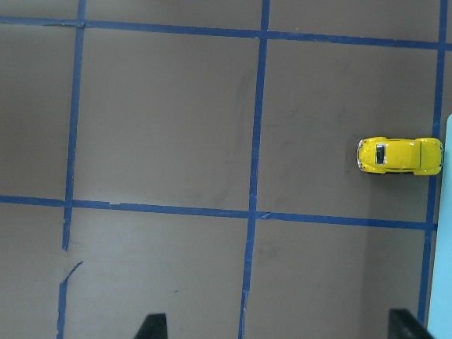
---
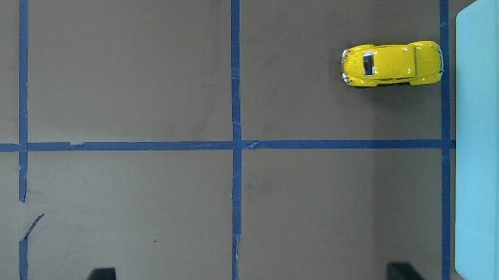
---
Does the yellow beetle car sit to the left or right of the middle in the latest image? Right.
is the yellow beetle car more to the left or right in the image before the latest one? Right.
